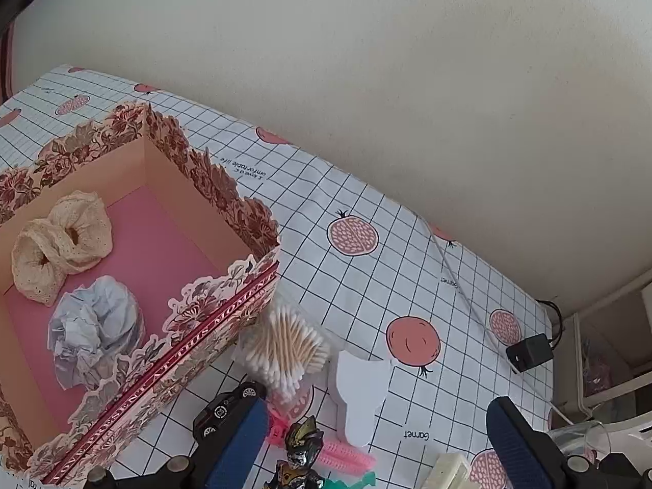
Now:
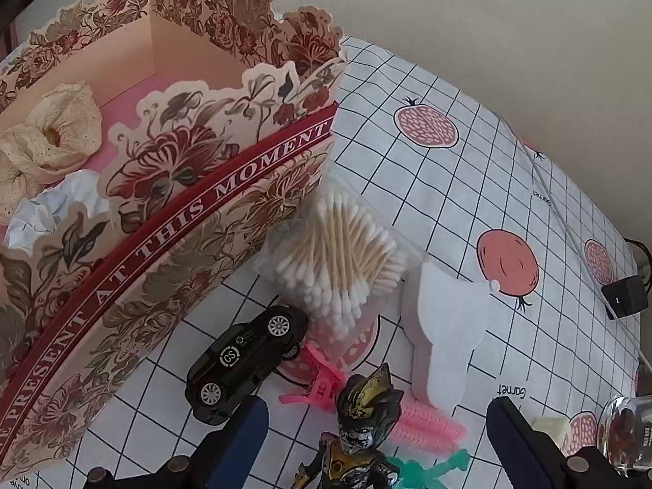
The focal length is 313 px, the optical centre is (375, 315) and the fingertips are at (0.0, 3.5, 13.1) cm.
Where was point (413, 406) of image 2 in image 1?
[336, 444]
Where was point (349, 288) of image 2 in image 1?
[291, 370]
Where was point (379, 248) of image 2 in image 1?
[310, 343]
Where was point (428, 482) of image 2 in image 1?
out of view
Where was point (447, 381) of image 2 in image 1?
[359, 428]
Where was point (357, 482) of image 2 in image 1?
[298, 485]
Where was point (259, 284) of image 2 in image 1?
[234, 367]
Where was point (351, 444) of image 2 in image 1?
[294, 462]
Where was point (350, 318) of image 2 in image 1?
[292, 389]
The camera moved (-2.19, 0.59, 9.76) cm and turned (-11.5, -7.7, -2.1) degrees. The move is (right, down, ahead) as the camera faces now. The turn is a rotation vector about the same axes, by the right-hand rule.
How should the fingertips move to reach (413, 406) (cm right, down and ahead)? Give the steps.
Same point in image 1: (336, 444)
Lens distortion: too large to triangulate
Depth ≈ 16.0 cm
Right of the camera ≈ 2.0 cm
Down from the camera ≈ 4.8 cm
Offset = (right, down, depth) − fingertips = (2.0, 4.8, 16.0) − (0.0, 3.5, 13.1) = (2.0, 1.3, 2.9) cm
Between the fingers? no
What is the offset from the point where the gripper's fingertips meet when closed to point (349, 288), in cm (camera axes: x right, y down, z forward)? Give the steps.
Same point in image 1: (291, 370)
Lens distortion: too large to triangulate
Depth ≈ 15.8 cm
Right of the camera = (x − centre x) × depth ÷ focal length = (349 − 375) × 15.8 ÷ 313 = -1.3 cm
Down from the camera = (y − centre y) × depth ÷ focal length = (288 − 315) × 15.8 ÷ 313 = -1.4 cm
Offset = (right, down, depth) − fingertips = (-1.3, -1.4, 15.8) − (0.0, 3.5, 13.1) = (-1.3, -4.9, 2.7) cm
Between the fingers? no
